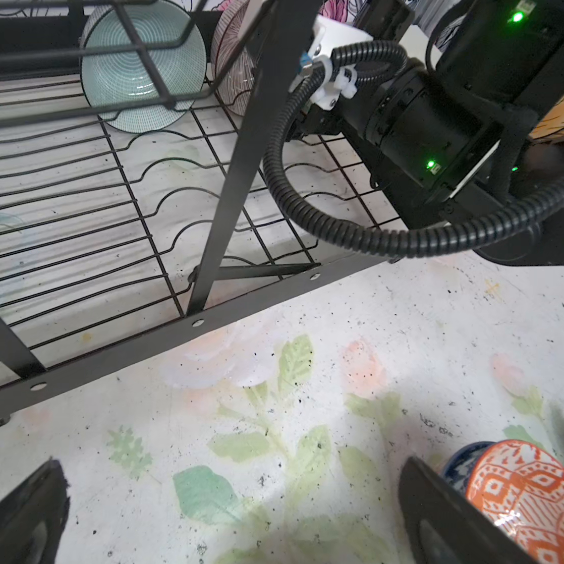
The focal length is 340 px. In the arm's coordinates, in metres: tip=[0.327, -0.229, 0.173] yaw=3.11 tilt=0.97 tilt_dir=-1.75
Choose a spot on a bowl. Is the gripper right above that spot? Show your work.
Bowl: at (117, 80)
Spot straight below the gripper: (182, 483)
Offset right in the image ≈ -0.085 m
Offset up in the image ≈ 0.305 m
Image right, in the arm's axes = (cos(yaw), sin(yaw)) = (cos(3.11), sin(3.11)) = (-1.000, 0.032)
Image up, in the arm's axes = (-sin(yaw), cos(yaw)) = (-0.032, -1.000)
Move = offset right × image right + offset up × image up = -0.085 × (-1.000, 0.032) + 0.305 × (-0.032, -1.000) = (0.075, -0.308) m
Target = tip + move = (0.327, -0.229) + (0.075, -0.308) = (0.402, -0.537) m
Distance to move = √(0.075² + (-0.308)²) = 0.317 m
Lined up (within 0.02 m)? 0.317 ≥ 0.02, so no
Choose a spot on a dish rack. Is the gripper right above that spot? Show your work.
Dish rack: at (63, 244)
Spot straight below the gripper: (182, 483)
Offset right in the image ≈ -0.108 m
Offset up in the image ≈ 0.163 m
Image right, in the arm's axes = (cos(yaw), sin(yaw)) = (cos(3.11), sin(3.11)) = (-1.000, 0.032)
Image up, in the arm's axes = (-sin(yaw), cos(yaw)) = (-0.032, -1.000)
Move = offset right × image right + offset up × image up = -0.108 × (-1.000, 0.032) + 0.163 × (-0.032, -1.000) = (0.103, -0.166) m
Target = tip + move = (0.327, -0.229) + (0.103, -0.166) = (0.430, -0.395) m
Distance to move = √(0.103² + (-0.166)²) = 0.195 m
Lined up (within 0.02 m)? 0.195 ≥ 0.02, so no
